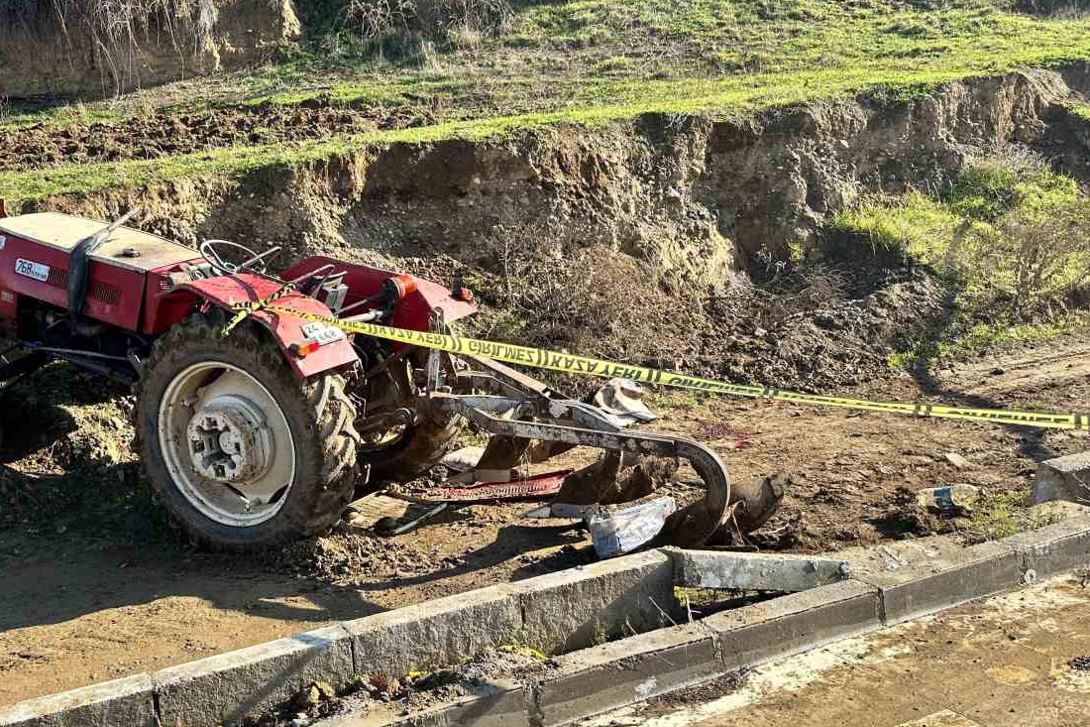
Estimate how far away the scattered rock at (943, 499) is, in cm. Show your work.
Opposite edges: (914, 497), (979, 497)
Physical span ≈ 38.4 cm
Apparent span = 979 − 914 = 65 px
Focal length ≈ 1150 px
Distance = focal length × physical span / apparent span = 1150 × 38.4 / 65 = 679.4 cm
